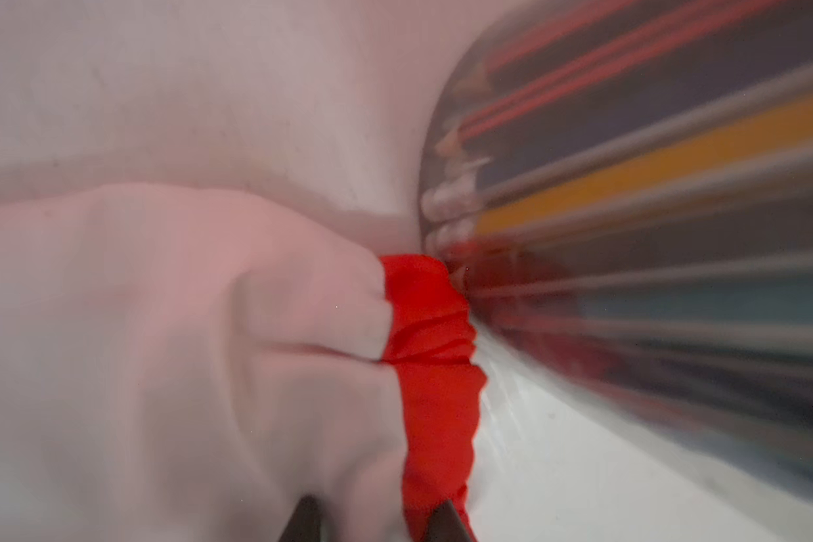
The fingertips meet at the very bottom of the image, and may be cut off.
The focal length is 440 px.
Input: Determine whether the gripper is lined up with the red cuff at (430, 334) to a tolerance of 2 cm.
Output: No.
